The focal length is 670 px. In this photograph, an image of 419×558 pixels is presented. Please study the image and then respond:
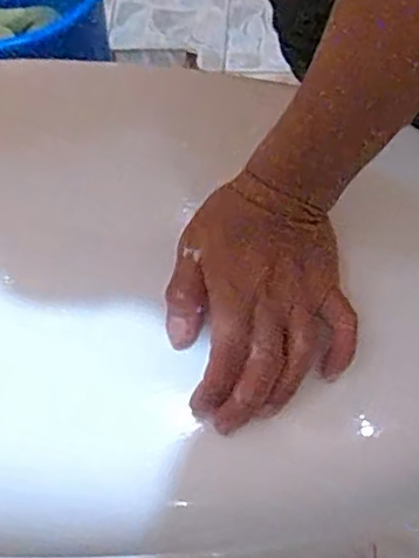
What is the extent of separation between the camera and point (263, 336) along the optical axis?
329 mm

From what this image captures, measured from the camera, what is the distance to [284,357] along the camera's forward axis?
328mm

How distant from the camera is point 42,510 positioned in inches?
15.65

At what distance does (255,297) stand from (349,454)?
0.468 meters

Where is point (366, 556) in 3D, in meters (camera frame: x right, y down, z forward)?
(0.168, 0.299, 0.687)

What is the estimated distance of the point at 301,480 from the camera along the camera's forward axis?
2.379 feet

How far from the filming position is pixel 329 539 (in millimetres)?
699

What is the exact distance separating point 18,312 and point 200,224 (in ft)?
0.479

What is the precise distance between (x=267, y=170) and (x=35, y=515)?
0.237 m

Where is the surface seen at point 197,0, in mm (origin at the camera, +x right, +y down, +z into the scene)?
(-15, -458, 1165)

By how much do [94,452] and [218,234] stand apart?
0.163 m

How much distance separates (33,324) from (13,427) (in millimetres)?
64

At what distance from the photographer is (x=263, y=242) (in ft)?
1.120

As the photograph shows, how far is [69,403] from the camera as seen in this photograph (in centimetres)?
42.5

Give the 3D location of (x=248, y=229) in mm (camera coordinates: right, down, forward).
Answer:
(21, -24, 344)

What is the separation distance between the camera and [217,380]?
1.074ft

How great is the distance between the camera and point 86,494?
1.324 ft

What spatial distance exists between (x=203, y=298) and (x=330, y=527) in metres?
0.466
